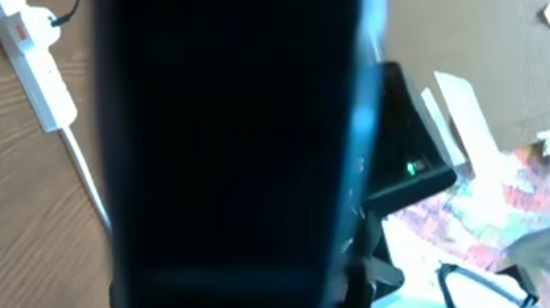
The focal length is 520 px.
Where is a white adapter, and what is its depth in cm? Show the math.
Location: (21, 22)
Edges: (10, 58), (60, 34)
Span in the image = sqrt((60 - 10)^2 + (58 - 34)^2) = 55 px
Actual span ≈ 6.7 cm
Distance from the camera = focal length * actual span / span in the image = 520 * 6.7 / 55 = 63.3 cm
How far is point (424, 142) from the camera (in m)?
0.229
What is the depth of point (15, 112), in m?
0.613
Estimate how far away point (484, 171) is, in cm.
98.9
